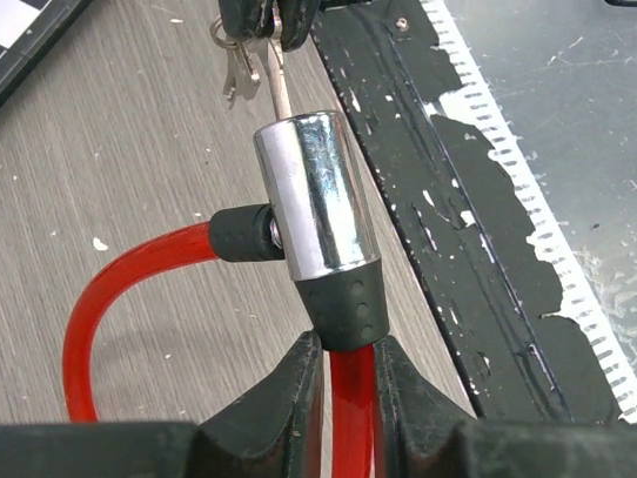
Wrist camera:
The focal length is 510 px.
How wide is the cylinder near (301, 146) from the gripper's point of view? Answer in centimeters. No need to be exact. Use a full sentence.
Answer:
The span of the cylinder near (301, 146) from edge to edge is 2 cm.
